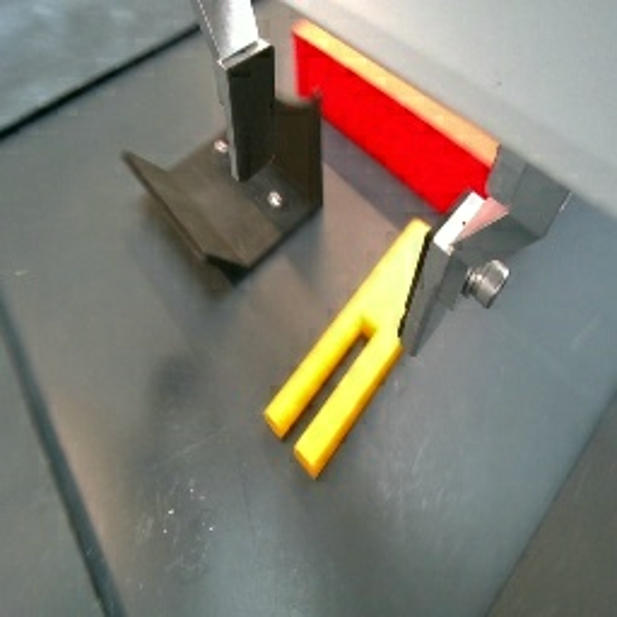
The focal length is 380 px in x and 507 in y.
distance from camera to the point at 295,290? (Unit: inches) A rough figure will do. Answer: Approximately 11 in
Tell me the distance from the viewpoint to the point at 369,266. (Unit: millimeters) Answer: Approximately 274 mm
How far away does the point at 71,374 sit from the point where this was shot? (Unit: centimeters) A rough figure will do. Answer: Approximately 25 cm
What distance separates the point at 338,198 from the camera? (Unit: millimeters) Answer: Approximately 309 mm
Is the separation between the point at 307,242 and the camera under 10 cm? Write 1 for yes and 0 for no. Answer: 0
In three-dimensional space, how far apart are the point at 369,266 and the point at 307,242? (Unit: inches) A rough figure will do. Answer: Approximately 2 in
